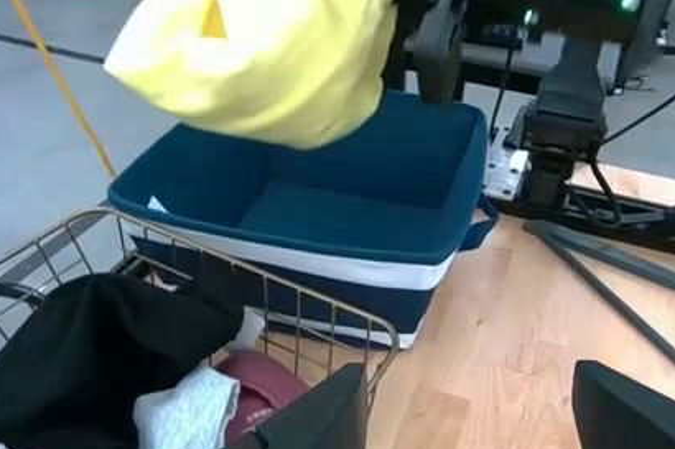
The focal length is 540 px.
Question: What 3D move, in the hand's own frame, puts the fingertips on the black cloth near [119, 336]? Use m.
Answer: left by 0.200, then down by 0.089, then forward by 0.208

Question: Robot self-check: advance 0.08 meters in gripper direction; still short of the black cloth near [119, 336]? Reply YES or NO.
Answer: YES

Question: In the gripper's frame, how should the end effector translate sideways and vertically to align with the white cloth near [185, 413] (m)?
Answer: left by 0.150, then down by 0.125

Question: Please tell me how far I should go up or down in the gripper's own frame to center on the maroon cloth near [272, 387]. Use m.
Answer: down by 0.135

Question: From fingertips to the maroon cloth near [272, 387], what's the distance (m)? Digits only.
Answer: 0.284

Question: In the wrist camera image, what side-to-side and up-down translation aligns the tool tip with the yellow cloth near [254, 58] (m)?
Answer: left by 0.105, then up by 0.075

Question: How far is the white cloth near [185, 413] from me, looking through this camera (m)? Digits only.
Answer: 0.319

